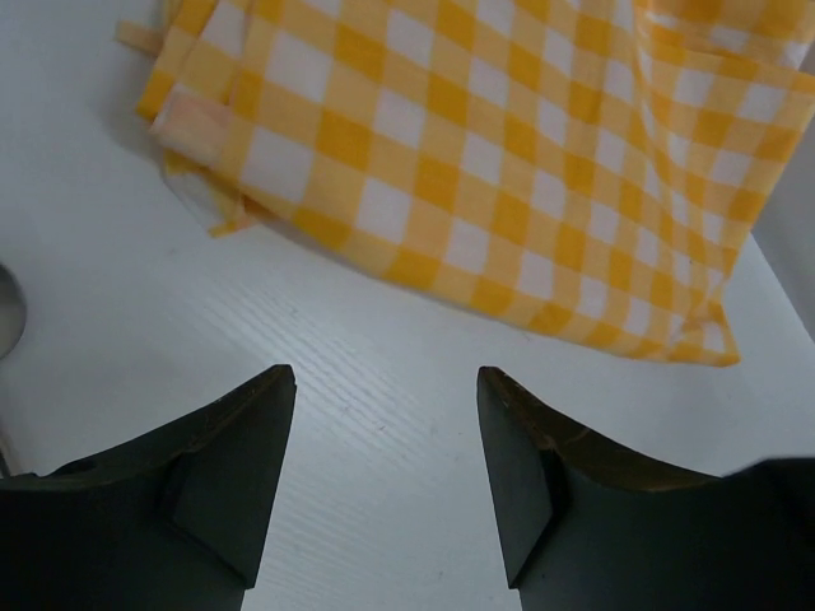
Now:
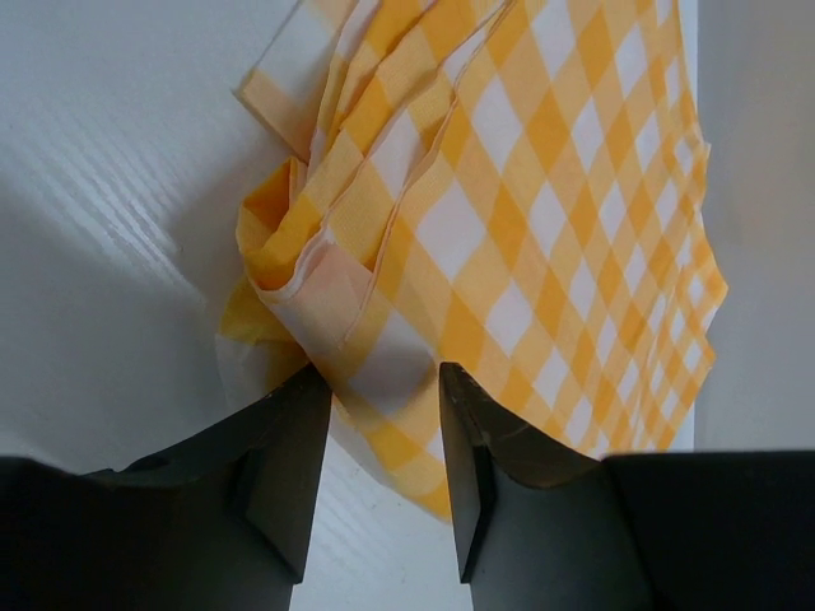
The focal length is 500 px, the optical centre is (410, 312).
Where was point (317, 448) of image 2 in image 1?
on the gripper
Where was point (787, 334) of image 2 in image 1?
out of view
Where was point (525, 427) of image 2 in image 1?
on the gripper
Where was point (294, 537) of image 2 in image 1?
on the gripper
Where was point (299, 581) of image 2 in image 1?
on the gripper
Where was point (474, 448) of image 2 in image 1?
on the gripper
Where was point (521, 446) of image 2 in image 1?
on the gripper
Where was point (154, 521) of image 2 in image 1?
on the gripper
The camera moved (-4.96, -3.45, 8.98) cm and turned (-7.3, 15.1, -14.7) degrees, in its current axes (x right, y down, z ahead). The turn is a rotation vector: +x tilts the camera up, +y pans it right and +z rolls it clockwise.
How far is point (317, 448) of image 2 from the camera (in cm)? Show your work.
Match in image 1: it moves with the camera, so can't triangulate
Depth ≈ 12.7 cm
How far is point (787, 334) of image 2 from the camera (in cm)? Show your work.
Match in image 1: out of view, so can't triangulate
Depth ≈ 49.8 cm
